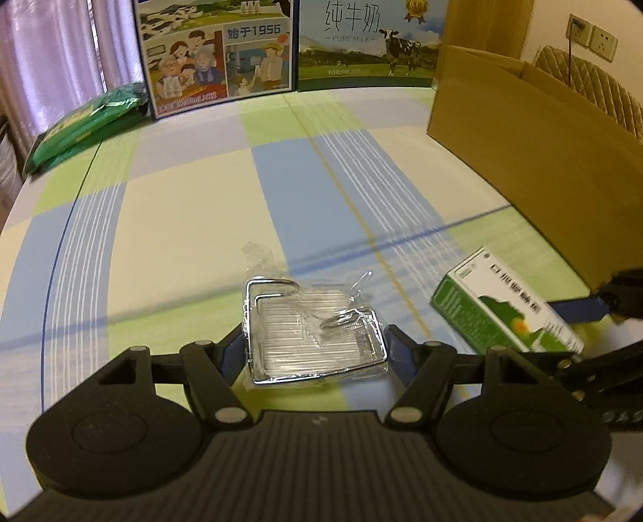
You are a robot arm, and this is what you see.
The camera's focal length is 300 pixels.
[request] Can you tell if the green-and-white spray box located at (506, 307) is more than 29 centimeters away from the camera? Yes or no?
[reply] No
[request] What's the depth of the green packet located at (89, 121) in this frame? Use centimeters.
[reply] About 29.5 centimeters
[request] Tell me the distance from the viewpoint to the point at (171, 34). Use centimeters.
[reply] About 27.5 centimeters
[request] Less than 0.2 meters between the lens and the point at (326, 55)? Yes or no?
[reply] No
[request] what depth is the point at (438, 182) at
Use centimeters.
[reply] About 29.4 centimeters
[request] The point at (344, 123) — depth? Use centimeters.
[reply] About 36.0 centimeters
